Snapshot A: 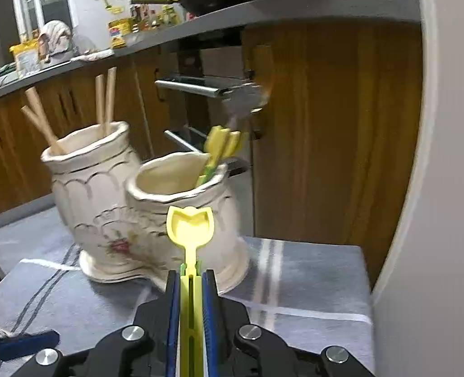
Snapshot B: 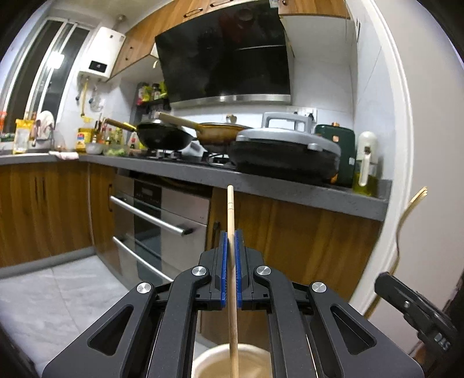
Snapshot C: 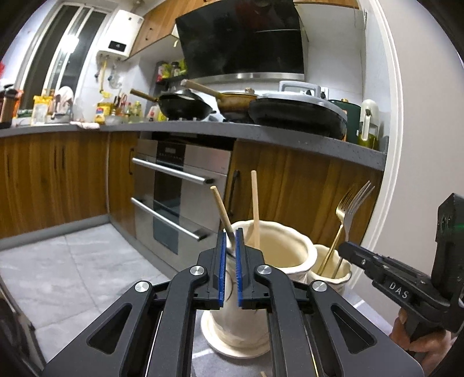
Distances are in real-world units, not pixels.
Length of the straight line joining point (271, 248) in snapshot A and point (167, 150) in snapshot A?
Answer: 116 cm
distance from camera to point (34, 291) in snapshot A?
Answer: 25 cm
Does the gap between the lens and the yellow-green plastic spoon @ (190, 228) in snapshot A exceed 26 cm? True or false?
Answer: False
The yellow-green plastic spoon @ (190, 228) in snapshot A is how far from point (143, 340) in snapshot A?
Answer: 8 cm
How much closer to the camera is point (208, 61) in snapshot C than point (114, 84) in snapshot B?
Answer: 21 cm
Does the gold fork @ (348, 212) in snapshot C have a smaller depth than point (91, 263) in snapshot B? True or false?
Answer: True
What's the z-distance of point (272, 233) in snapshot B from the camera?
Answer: 42 cm
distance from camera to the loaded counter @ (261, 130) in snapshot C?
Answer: 46 cm
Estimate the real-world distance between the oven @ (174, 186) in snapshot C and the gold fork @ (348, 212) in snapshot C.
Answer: 64 cm
